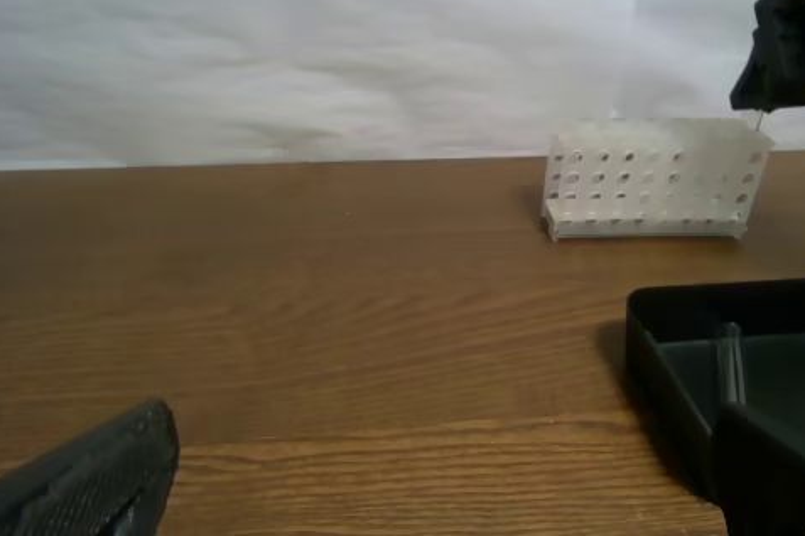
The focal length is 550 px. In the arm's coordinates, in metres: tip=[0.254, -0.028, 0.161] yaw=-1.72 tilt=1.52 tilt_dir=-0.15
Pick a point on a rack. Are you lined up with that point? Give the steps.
Rack: at (653, 182)
Going straight down, the gripper lands: below the image
Error right in the image ~ 0.173 m
Error up in the image ~ 0.364 m
Image right, in the arm's axes = (cos(yaw), sin(yaw)) = (cos(-1.72), sin(-1.72)) = (-0.149, -0.989)
Image up, in the arm's axes = (-sin(yaw), cos(yaw)) = (0.989, -0.149)
Move = error right * image right + error up * image up = 0.173 * (-0.149, -0.989) + 0.364 * (0.989, -0.149) = (0.334, -0.225) m
Goal = tip + move = (0.254, -0.028) + (0.334, -0.225) = (0.588, -0.253) m
Distance to move = sqrt(0.334**2 + (-0.225)**2) = 0.403 m
Lined up (within 0.02 m)? 0.403 >= 0.02, so no
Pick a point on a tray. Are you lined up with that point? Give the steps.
Tray: at (670, 402)
Going straight down, the gripper lands: below the image
Error right in the image ~ 0.123 m
Error up in the image ~ 0.147 m
Image right, in the arm's axes = (cos(yaw), sin(yaw)) = (cos(-1.72), sin(-1.72)) = (-0.149, -0.989)
Image up, in the arm's axes = (-sin(yaw), cos(yaw)) = (0.989, -0.149)
Move = error right * image right + error up * image up = 0.123 * (-0.149, -0.989) + 0.147 * (0.989, -0.149) = (0.127, -0.144) m
Goal = tip + move = (0.254, -0.028) + (0.127, -0.144) = (0.381, -0.172) m
Distance to move = sqrt(0.127**2 + (-0.144)**2) = 0.192 m
Lined up (within 0.02 m)? 0.192 >= 0.02, so no
